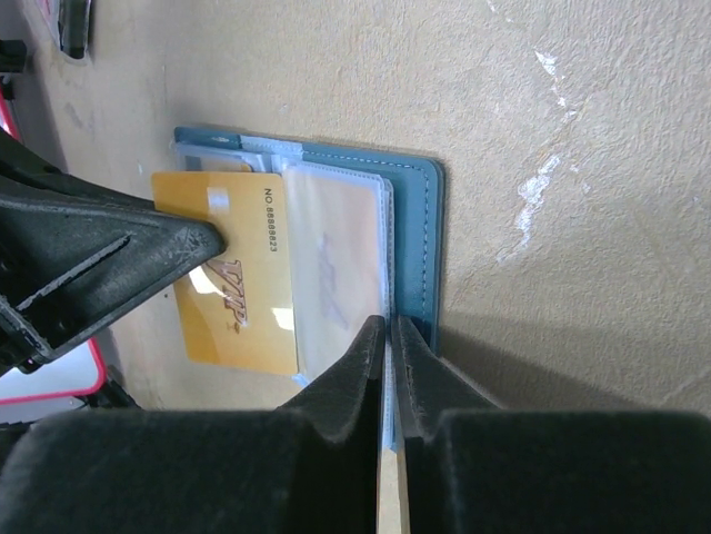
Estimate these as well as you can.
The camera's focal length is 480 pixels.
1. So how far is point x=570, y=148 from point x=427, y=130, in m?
Around 0.040 m
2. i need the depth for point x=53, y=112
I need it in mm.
Around 422 mm
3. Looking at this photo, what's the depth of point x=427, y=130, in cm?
Around 12.8 cm
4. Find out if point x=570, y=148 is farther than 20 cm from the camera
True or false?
False
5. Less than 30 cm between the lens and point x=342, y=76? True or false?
True
